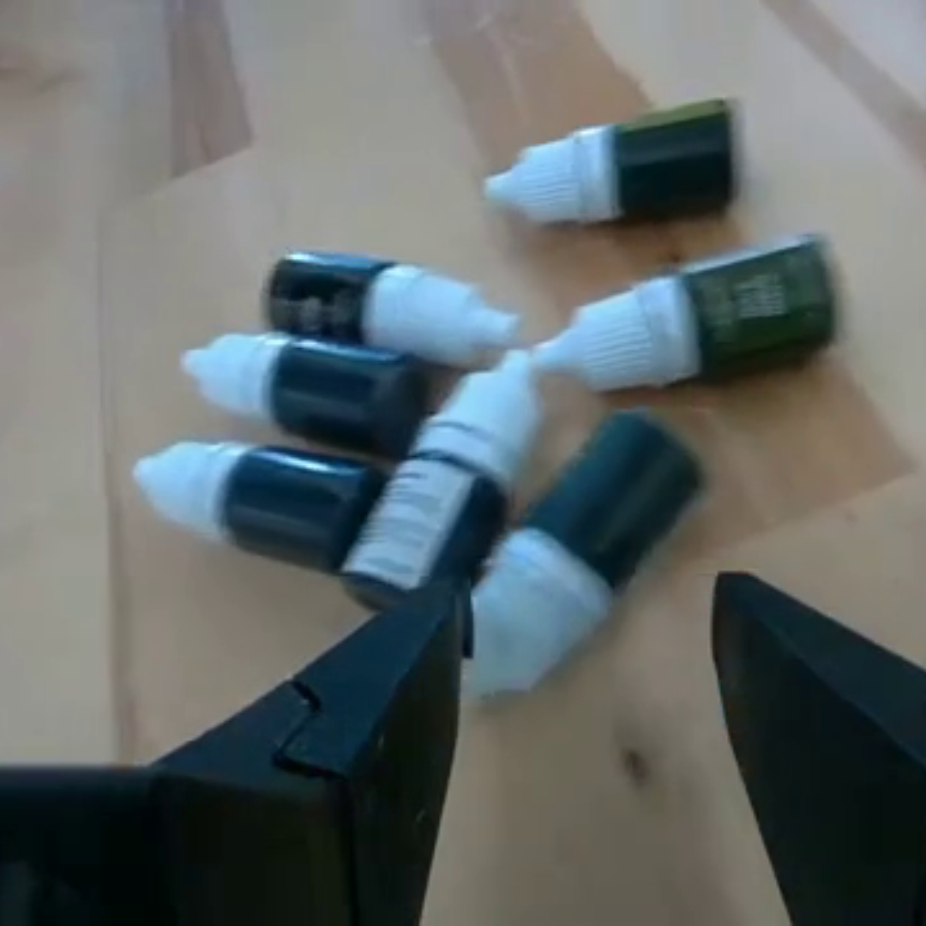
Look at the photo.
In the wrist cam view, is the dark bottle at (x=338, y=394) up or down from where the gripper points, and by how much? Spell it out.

Up: two centimetres

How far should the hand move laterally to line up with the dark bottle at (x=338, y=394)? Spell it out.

Left: four centimetres

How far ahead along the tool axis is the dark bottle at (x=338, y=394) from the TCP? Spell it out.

Four centimetres

